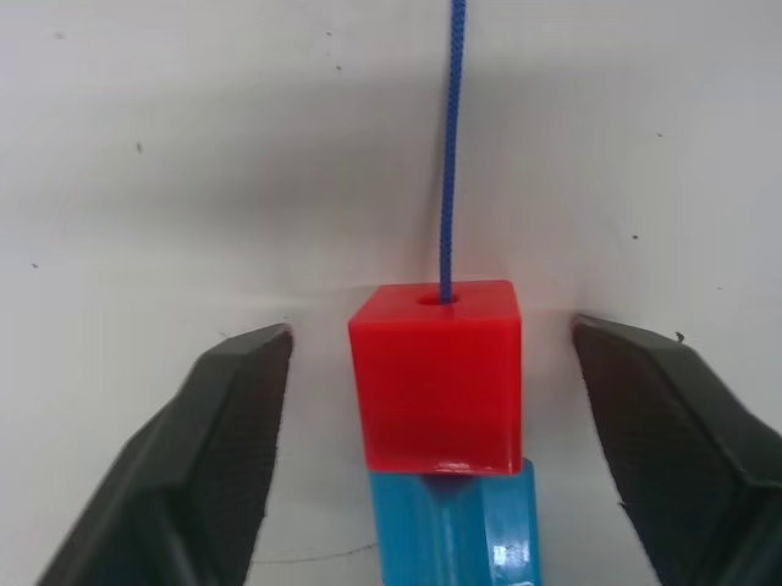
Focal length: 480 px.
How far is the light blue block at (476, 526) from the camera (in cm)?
10.2
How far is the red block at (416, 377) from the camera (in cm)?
8.1
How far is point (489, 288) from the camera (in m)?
0.096
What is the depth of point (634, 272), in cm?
9.8
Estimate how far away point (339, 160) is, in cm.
10.3
